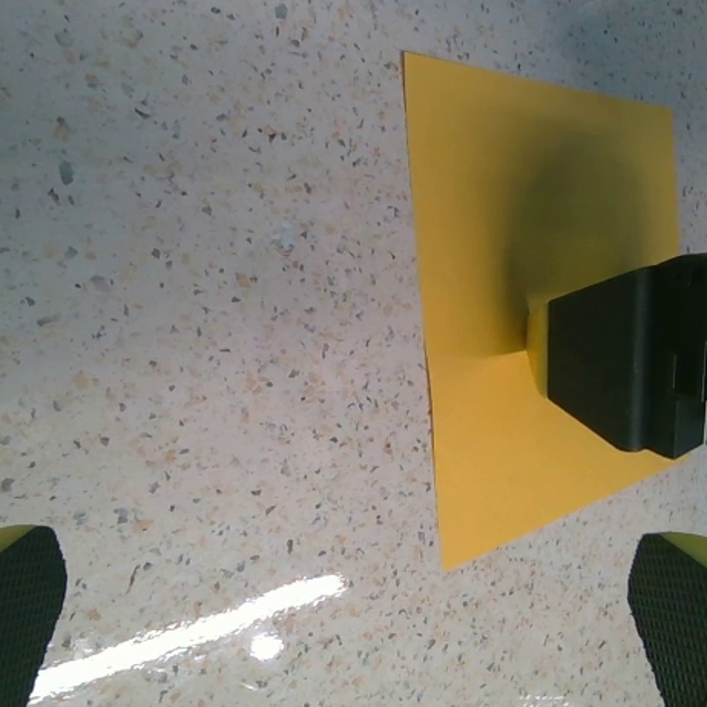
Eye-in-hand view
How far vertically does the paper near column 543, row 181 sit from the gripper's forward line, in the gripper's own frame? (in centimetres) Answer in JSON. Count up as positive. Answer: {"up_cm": 1.6}
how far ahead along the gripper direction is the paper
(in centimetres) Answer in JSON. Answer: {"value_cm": 19.3}
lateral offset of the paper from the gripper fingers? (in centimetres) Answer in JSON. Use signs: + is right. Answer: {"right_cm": 8.4}
